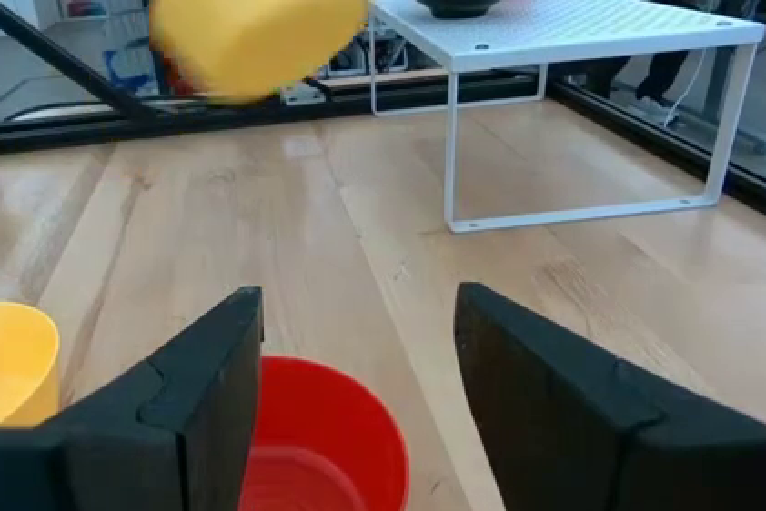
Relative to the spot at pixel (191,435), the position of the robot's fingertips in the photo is higher.
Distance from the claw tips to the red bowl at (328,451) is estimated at 18.0 centimetres.
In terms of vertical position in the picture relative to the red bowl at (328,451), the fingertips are further up.
